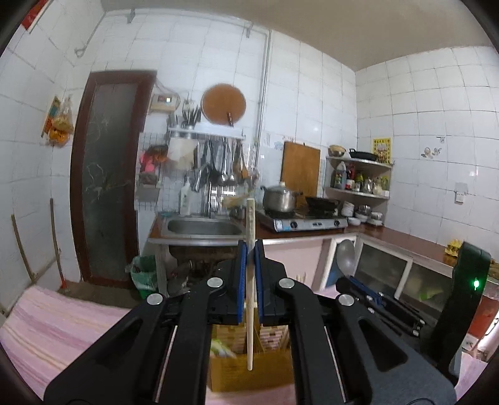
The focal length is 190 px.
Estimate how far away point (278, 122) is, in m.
1.640
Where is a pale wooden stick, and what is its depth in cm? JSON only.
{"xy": [250, 203], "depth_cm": 13.9}
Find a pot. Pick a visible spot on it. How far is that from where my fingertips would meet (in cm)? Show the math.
Where the fingertips would meet: pixel (249, 248), depth ≈ 13.1 cm
Pot: pixel (279, 198), depth ≈ 128.5 cm
Ahead = object depth - fingertip depth = 128.5 - 13.1 = 115.4 cm
Right of the fingertips ≈ 20.5 cm
Down from the fingertips ≈ -3.0 cm
Straight-line distance = √(ahead² + right² + down²) = √(115.4² + 20.5² + (-3.0)²) = 117.2 cm
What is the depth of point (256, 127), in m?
1.570
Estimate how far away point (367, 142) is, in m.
1.931
